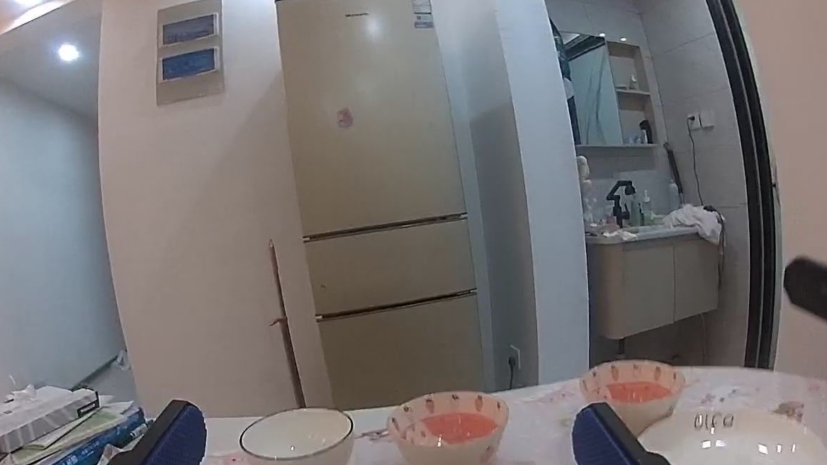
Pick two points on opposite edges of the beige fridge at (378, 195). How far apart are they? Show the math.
True size ≈ 51.4 cm
Edge pixels: (299, 207), (461, 183)
Apparent size = sqrt((461 - 299)^2 + (207 - 183)^2) = 164 px
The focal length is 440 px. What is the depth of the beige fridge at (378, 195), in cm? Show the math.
Depth = focal length * true size / apparent size = 440 * 51.4 / 164 = 137.9 cm
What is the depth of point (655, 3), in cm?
177.3
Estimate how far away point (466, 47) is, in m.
1.717
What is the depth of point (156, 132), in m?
1.650
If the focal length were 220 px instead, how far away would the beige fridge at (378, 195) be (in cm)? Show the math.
Depth = focal length * true size / apparent size = 220 * 51.4 / 164 = 69.0 cm
